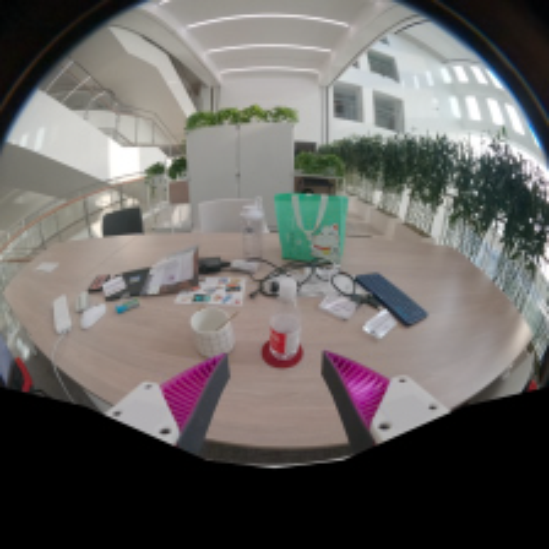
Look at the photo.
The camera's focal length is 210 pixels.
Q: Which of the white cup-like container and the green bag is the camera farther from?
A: Of the two, the white cup-like container and the green bag, the farther is the green bag.
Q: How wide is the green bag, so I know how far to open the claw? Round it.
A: From the image, the width of the green bag is estimated at 24 cm.
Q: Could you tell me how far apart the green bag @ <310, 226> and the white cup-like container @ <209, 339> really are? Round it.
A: Taking depth into account, the green bag @ <310, 226> and the white cup-like container @ <209, 339> are 52 cm apart.
